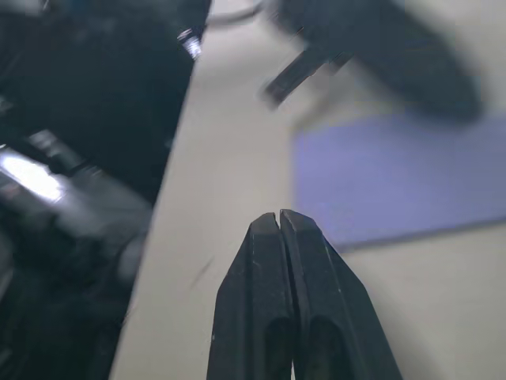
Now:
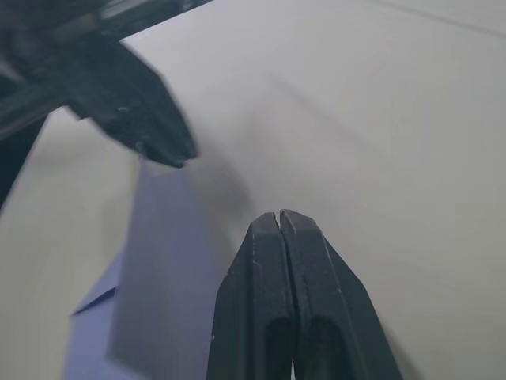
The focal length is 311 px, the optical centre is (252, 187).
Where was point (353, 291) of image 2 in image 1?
on the gripper
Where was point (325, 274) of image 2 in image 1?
on the gripper
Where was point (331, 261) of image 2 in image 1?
on the gripper
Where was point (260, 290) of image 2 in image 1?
on the gripper
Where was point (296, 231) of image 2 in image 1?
on the gripper
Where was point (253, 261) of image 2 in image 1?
on the gripper
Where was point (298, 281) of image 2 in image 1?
on the gripper
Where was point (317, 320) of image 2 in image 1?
on the gripper
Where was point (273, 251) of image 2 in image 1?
on the gripper
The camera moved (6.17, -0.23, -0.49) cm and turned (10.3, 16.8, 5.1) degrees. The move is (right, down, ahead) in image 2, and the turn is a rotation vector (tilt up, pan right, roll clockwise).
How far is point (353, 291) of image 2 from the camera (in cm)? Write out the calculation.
Same point in image 1: it moves with the camera, so can't triangulate
Depth by eye ~ 6.3 cm
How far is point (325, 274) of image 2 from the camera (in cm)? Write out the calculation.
Same point in image 1: it moves with the camera, so can't triangulate
Depth by eye ~ 6.5 cm
